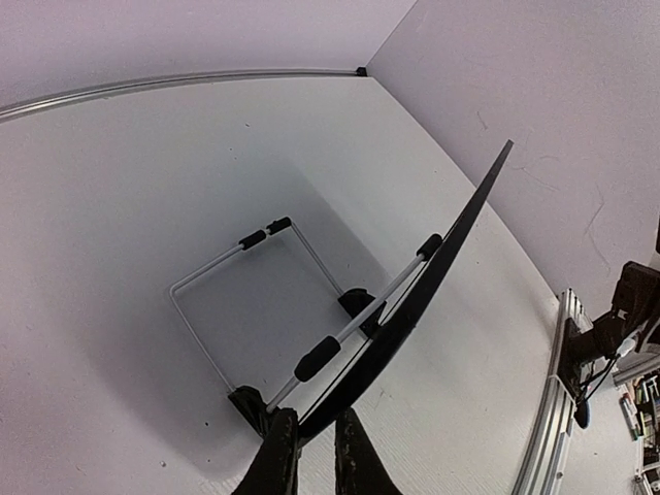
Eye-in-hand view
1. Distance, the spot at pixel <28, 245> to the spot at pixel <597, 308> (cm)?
~103.5 centimeters.
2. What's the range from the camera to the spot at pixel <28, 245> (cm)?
~22.4 centimeters.
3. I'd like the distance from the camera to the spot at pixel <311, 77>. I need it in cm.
~62.4 centimeters.
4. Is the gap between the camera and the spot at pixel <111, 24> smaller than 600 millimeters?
Yes.
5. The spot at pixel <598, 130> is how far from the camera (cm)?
~54.3 centimeters.
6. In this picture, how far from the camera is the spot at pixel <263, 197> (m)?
~0.390 meters.
